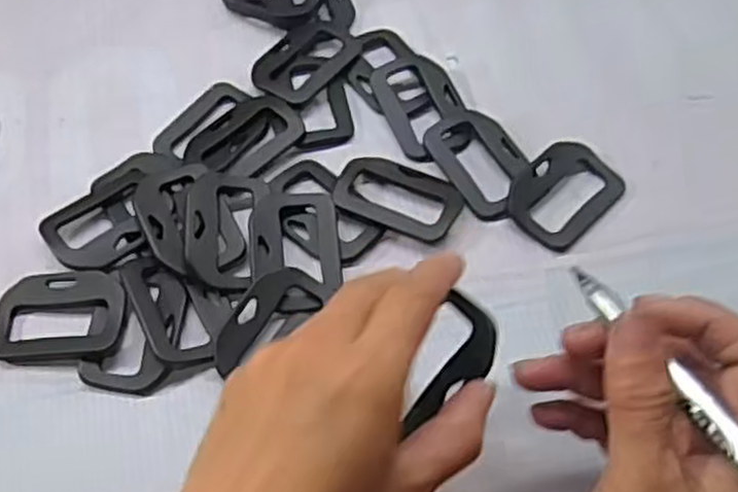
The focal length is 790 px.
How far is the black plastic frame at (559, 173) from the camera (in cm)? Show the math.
Edge pixels: (599, 157), (524, 233)
True size ≈ 5.3 cm
Size in the image = √((599 - 524)² + (233 - 157)²) = 107 px
Depth = focal length × true size / size in the image = 790 × 5.3 / 107 = 39.1 cm
